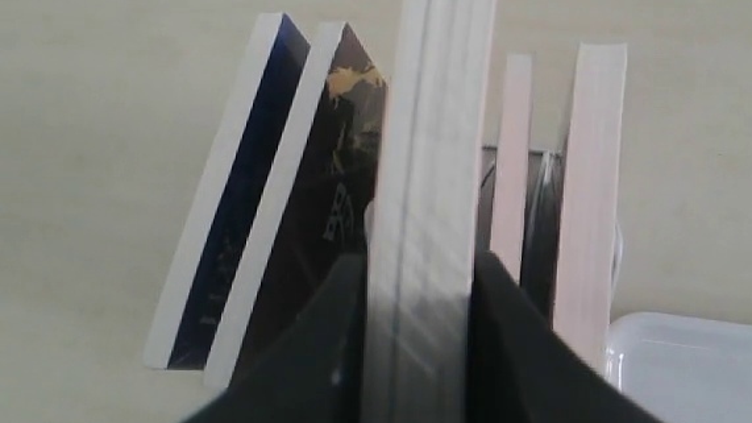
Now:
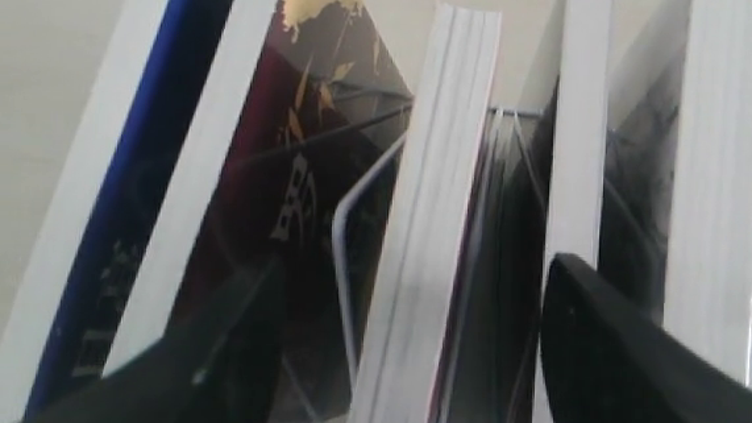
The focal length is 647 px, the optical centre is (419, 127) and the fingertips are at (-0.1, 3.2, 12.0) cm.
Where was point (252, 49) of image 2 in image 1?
[309, 114]
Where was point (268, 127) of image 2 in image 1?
[319, 163]
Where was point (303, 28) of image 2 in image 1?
[341, 98]
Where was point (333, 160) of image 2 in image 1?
[365, 187]
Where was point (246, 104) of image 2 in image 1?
[306, 149]
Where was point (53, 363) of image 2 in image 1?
[190, 314]
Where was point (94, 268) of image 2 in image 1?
[214, 253]
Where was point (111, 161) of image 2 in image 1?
[226, 184]
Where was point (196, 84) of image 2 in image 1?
[276, 137]
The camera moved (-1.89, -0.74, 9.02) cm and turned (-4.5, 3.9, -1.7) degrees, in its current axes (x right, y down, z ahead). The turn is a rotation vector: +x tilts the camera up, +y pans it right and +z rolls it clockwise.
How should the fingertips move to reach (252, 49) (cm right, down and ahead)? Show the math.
Same point in image 1: (309, 114)
Lens distortion: small
Corrected for the turn = (309, 114) rotated by (4.5, -3.9, 1.7) degrees = (264, 58)
Shift in x = 264 - 252 = 12 px
Pixels from centre = 264 - 419 = -155 px
Depth = (focal length × move right - pixels from centre × move ahead) / shift = (647 × (-1.89) - (-155) × 9.02) / 12 = (-1222.83 - (-1398.1)) / 12 = 175.27 / 12 = 14.6 cm
Right of the camera = (x - centre x) × depth / focal length = (252 - 419) × 14.6 / 647 = -3.8 cm
Down from the camera = (y - centre y) × depth / focal length = (49 - 127) × 14.6 / 647 = -1.8 cm
Offset = (right, down, depth) - fingertips = (-3.8, -1.8, 14.6) - (-0.1, 3.2, 12.0) = (-3.7, -5.0, 2.6) cm
Between the fingers? no
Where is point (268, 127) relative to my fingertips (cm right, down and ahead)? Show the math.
Same point in image 1: (319, 163)
Lens distortion: small
Corrected for the turn = (319, 163) rotated by (4.5, -3.9, 1.7) degrees = (273, 109)
Shift in y = 109 - 127 = -18 px
Pixels from centre = 109 - 127 = -18 px
Depth = (focal length × move down - pixels from centre × move ahead) / shift = (647 × (-0.74) - (-18) × 9.02) / (-18) = (-478.78 - (-162.36)) / (-18) = -316.42 / (-18) = 17.6 cm
Right of the camera = (x - centre x) × depth / focal length = (268 - 419) × 17.6 / 647 = -4.1 cm
Down from the camera = (y - centre y) × depth / focal length = (127 - 127) × 17.6 / 647 = 0.0 cm
Offset = (right, down, depth) - fingertips = (-4.1, 0.0, 17.6) - (-0.1, 3.2, 12.0) = (-4.0, -3.2, 5.6) cm
Between the fingers? no
